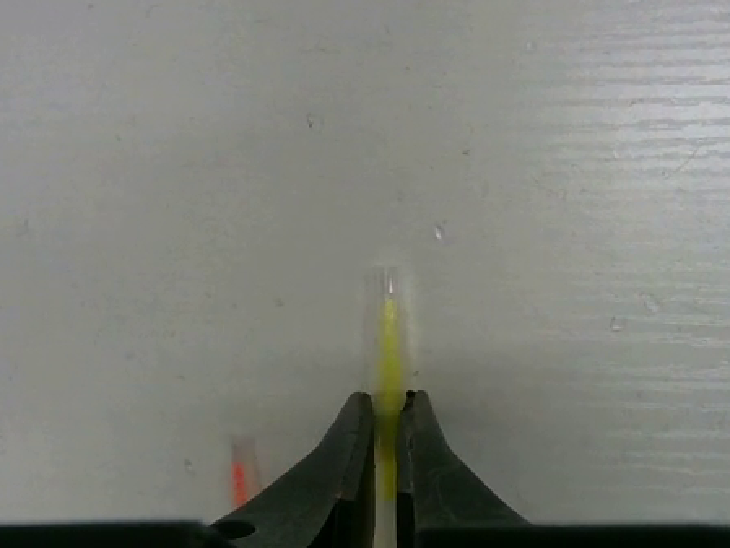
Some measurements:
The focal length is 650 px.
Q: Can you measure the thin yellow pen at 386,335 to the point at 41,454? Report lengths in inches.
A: 4.1 inches
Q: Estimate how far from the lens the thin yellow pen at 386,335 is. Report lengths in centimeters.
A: 15.0 centimeters
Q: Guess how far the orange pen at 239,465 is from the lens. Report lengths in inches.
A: 6.3 inches
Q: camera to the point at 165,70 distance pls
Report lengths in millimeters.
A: 170 millimeters
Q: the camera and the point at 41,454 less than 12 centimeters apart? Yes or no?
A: no
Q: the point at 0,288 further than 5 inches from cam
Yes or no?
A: yes
